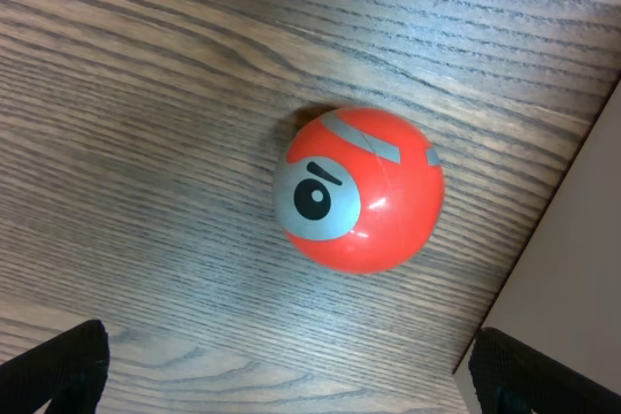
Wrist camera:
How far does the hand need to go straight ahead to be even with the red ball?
2.9 centimeters

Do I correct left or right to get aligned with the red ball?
right

